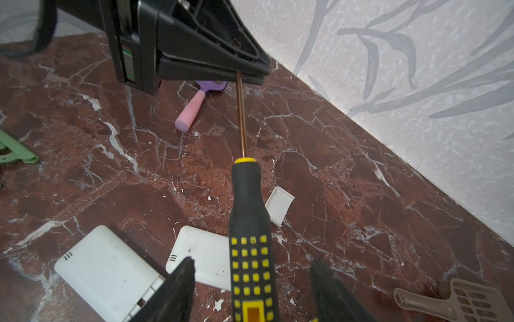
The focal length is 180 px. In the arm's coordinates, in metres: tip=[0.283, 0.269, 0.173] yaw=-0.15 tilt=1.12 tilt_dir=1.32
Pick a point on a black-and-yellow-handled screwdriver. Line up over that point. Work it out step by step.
Black-and-yellow-handled screwdriver: at (250, 223)
Where the gripper would land: (248, 266)
Gap right in the image ≈ -0.001 m
Gap up in the image ≈ 0.017 m
Image right, in the arm's axes = (cos(yaw), sin(yaw)) = (cos(-0.15), sin(-0.15)) = (0.989, -0.149)
Image up, in the arm's axes = (-sin(yaw), cos(yaw)) = (0.149, 0.989)
Move = gap right × image right + gap up × image up = -0.001 × (0.989, -0.149) + 0.017 × (0.149, 0.989) = (0.002, 0.017) m
Target = tip + move = (0.283, 0.269) + (0.002, 0.017) = (0.285, 0.286) m
Length of the move = √(0.002² + 0.017²) = 0.017 m
Lined up already (within 0.02 m)? 0.017 < 0.02, so yes
